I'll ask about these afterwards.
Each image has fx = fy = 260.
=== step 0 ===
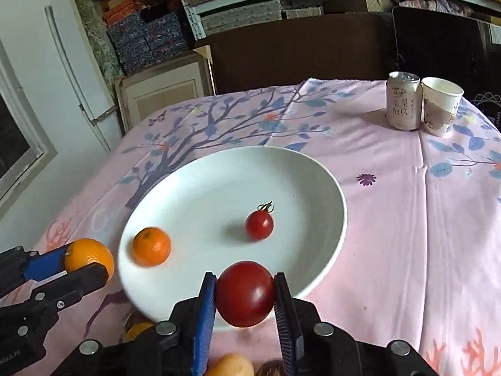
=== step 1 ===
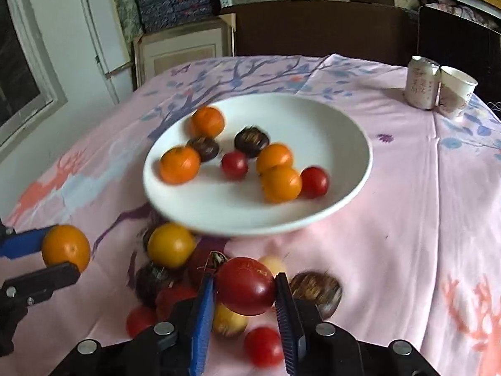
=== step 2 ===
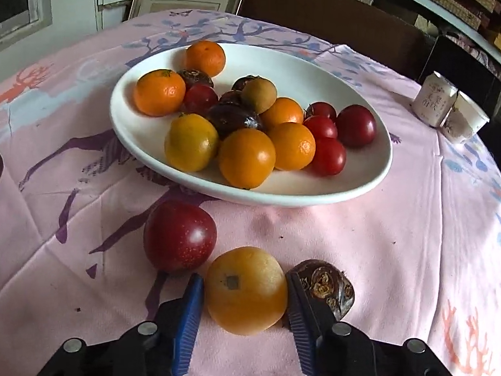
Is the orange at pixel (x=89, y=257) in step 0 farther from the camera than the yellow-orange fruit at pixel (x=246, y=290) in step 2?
yes
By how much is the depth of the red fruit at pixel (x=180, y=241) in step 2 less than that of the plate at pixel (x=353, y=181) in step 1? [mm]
108 mm
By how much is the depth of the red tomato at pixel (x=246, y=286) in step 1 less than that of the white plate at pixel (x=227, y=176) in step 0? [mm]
244 mm
